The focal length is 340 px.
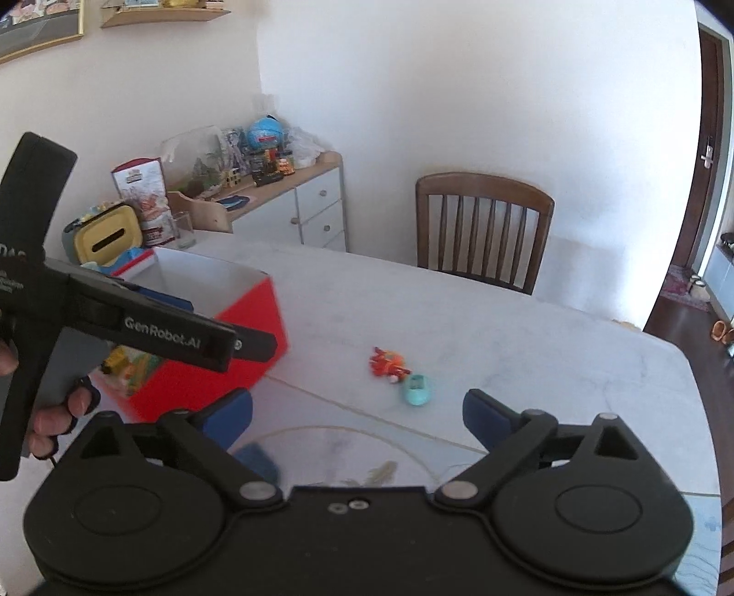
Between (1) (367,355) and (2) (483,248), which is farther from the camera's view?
(2) (483,248)

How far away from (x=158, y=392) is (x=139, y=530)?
0.863ft

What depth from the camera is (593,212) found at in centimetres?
91.8

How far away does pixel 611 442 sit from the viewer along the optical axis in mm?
71

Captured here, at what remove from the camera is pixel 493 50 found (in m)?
0.76

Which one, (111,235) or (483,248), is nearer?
(111,235)

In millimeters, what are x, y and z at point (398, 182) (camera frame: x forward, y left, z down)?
(1182, -138, -478)

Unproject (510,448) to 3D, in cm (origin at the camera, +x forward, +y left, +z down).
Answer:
(7.1, -3.5, 3.2)

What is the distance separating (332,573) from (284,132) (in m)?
1.39

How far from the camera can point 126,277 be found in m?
0.44

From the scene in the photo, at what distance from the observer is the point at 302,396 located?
37.2 cm

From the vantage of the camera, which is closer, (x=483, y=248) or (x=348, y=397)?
(x=348, y=397)

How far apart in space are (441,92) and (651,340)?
0.95 metres

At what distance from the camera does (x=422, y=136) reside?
1.04m

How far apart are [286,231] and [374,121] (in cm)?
51.4

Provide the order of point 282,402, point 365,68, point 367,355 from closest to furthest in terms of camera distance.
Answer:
point 282,402 < point 367,355 < point 365,68

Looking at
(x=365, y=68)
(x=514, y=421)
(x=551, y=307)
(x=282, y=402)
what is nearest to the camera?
(x=514, y=421)

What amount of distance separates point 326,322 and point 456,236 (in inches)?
31.49

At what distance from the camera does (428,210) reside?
108.2 cm

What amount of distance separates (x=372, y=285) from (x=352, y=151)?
2.787ft

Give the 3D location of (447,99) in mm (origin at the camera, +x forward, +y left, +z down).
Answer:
(928, -284, -694)

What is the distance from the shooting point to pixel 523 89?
0.80m

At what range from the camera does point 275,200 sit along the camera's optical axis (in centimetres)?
93.2
